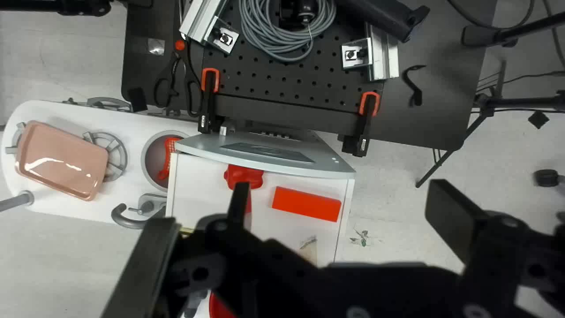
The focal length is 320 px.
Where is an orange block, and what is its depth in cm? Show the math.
Location: (307, 204)
Opposite edges: (273, 197), (339, 211)
Span in the image = sqrt((339 - 273)**2 + (211 - 197)**2) = 67 px
True span ~ 9.2 cm
Depth = focal length * true span / span in the image = 320 * 9.2 / 67 = 43.9 cm
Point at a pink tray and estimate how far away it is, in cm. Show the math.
Location: (62, 161)
Opposite edges: (18, 143), (104, 178)
Span in the image = sqrt((104 - 18)**2 + (178 - 143)**2) = 93 px
True span ~ 22.1 cm
Depth = focal length * true span / span in the image = 320 * 22.1 / 93 = 76.0 cm
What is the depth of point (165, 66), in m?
0.552
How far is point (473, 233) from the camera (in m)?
0.124
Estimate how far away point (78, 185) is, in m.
0.821
